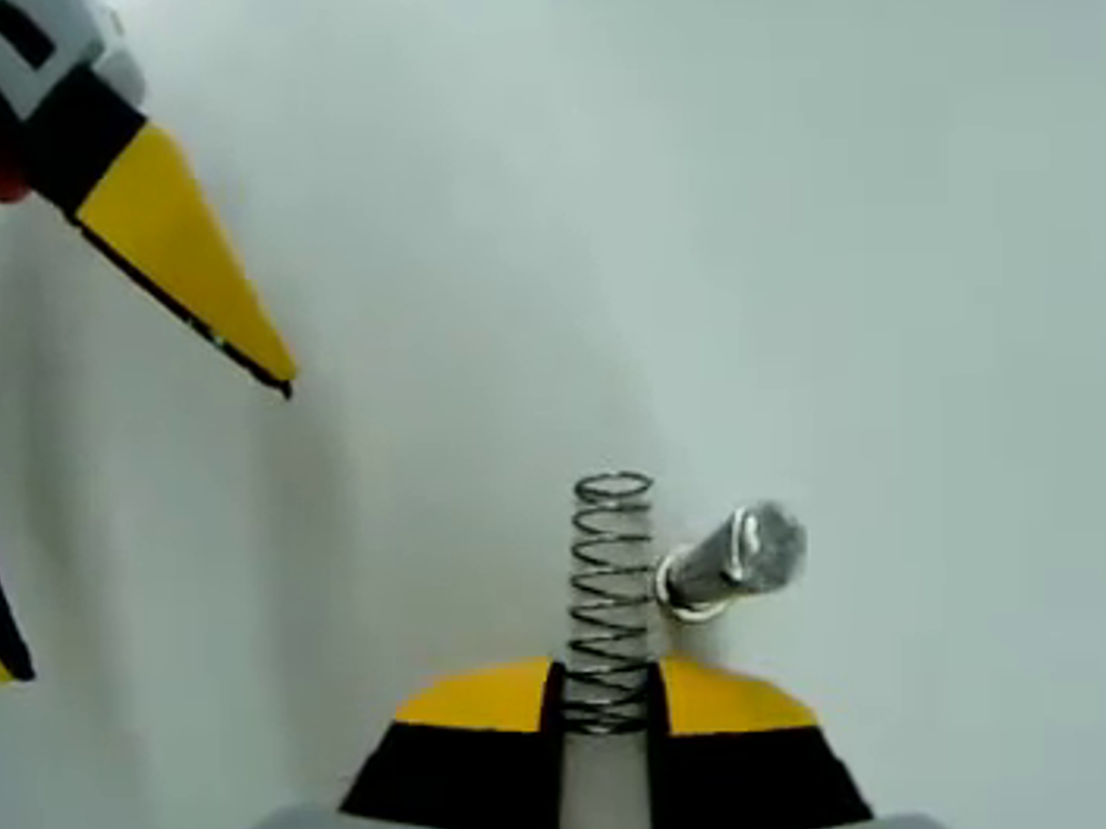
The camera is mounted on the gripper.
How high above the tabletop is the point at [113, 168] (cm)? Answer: It's 7.3 centimeters up.
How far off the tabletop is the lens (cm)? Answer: The camera is at 13.8 centimeters.
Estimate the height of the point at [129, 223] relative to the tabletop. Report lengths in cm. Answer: It's 6.8 centimeters up.
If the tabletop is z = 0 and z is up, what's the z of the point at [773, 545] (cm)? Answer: Its height is 5.8 centimeters.
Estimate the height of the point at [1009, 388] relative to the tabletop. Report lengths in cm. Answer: Its height is 0.0 centimeters.
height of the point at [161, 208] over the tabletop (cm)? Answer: It's 6.7 centimeters up.
